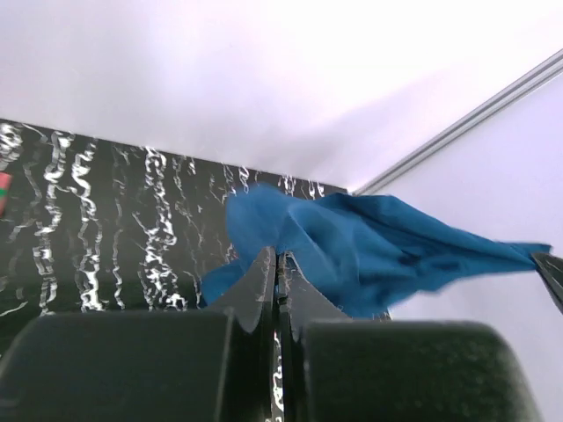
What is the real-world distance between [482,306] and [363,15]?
2.227 feet

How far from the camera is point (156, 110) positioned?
619 mm

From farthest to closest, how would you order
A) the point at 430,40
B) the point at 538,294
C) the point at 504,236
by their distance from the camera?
the point at 504,236 → the point at 538,294 → the point at 430,40

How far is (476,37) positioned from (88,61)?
2.166ft

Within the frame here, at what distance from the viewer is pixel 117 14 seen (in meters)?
0.450

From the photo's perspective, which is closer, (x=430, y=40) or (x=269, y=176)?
(x=430, y=40)

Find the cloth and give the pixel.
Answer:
(353,242)

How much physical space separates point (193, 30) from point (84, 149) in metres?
0.305

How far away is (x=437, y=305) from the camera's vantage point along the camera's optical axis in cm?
87.6

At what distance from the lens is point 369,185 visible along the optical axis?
106.5 centimetres

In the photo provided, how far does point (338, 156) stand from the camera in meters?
0.896

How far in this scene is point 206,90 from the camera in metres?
0.602

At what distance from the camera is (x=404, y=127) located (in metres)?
0.836

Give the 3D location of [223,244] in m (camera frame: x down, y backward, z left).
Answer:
(0.063, -0.703, 0.122)

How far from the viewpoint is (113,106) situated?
23.22 inches

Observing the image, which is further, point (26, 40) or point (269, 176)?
point (269, 176)

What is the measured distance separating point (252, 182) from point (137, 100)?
326 millimetres

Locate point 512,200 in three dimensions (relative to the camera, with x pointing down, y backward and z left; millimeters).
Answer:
(-32, -764, -517)
